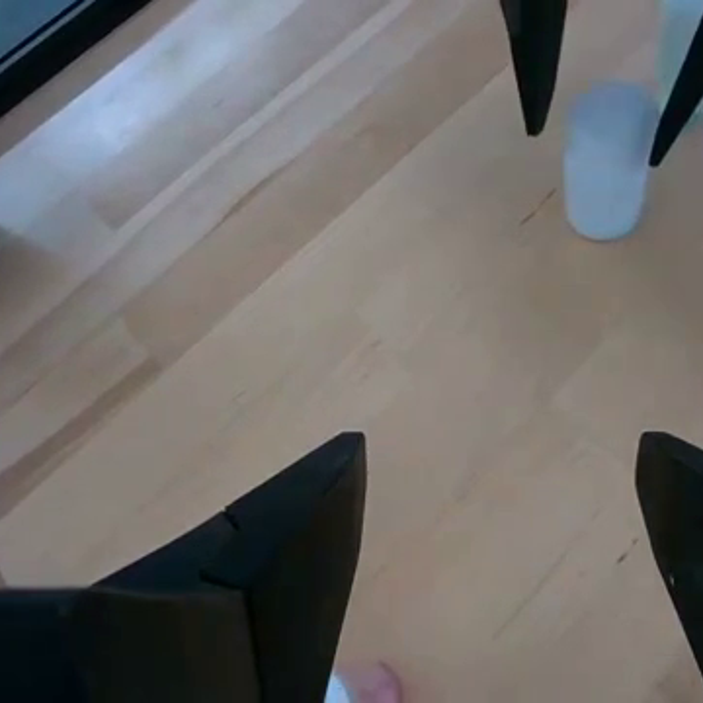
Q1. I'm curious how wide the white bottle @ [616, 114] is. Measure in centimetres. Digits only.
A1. 3.2

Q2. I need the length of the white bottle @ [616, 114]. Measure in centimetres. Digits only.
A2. 6.5

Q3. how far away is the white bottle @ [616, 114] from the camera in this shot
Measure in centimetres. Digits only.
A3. 23.3

